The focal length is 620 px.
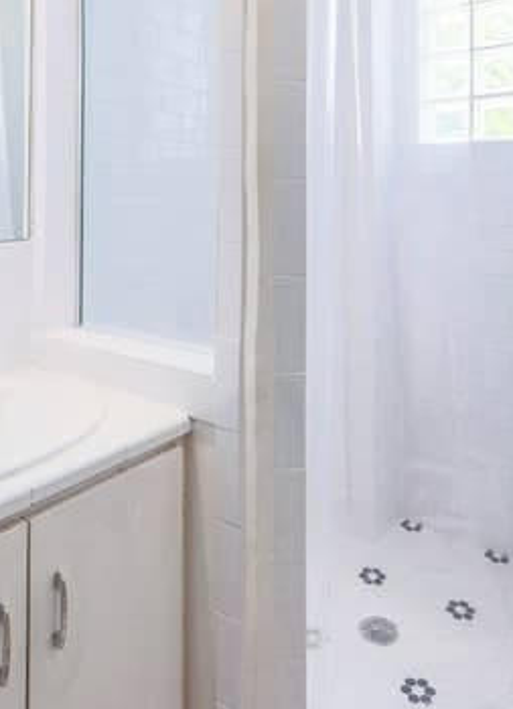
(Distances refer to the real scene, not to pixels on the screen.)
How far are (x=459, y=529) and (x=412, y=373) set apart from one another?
447 mm

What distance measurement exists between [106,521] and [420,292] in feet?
2.87

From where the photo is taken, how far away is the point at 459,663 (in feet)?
5.34

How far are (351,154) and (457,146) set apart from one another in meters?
0.31

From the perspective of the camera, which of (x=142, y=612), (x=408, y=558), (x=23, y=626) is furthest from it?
(x=408, y=558)

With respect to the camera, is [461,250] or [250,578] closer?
[250,578]

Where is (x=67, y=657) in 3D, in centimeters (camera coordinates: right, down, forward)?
(-29, 45, 103)

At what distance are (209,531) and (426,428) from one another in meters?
0.64

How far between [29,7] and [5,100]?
0.24 metres

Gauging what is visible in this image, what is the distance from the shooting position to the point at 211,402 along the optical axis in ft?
3.86

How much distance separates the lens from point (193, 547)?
4.05 feet

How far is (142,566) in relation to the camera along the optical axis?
3.76 feet

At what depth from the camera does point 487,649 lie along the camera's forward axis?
167cm

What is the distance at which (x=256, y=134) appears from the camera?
3.35ft

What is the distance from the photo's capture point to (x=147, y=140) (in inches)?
54.8

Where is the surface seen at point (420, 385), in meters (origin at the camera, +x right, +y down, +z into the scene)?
(0.39, 0.06, 1.52)

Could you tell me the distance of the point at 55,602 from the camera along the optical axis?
3.27 feet

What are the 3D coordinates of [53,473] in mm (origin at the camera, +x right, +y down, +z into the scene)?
(-300, 167, 959)

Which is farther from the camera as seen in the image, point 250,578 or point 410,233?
point 410,233

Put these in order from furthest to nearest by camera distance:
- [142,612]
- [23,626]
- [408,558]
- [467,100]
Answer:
[408,558]
[467,100]
[142,612]
[23,626]

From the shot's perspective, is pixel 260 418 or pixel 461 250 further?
pixel 461 250

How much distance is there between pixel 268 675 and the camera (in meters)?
1.19

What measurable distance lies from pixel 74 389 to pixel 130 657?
0.52m
